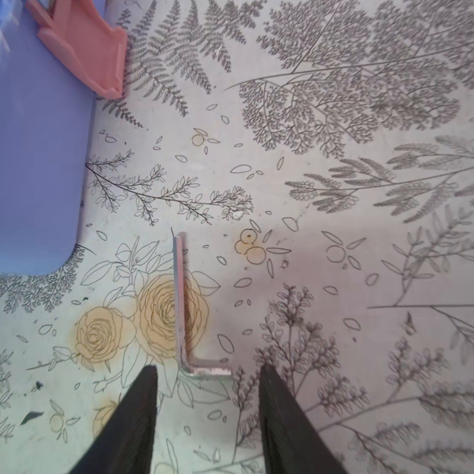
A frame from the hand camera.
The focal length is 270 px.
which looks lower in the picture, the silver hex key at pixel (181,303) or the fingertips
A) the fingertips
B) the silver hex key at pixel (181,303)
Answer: A) the fingertips
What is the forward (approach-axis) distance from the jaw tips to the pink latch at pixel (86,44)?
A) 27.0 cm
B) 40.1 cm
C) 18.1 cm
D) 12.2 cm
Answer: D) 12.2 cm
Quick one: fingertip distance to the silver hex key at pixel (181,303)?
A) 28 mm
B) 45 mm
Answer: B) 45 mm
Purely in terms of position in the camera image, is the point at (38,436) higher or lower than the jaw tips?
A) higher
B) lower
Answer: B) lower
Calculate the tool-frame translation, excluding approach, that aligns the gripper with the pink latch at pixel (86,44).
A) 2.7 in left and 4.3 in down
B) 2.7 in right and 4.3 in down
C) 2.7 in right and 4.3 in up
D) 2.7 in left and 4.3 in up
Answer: D) 2.7 in left and 4.3 in up
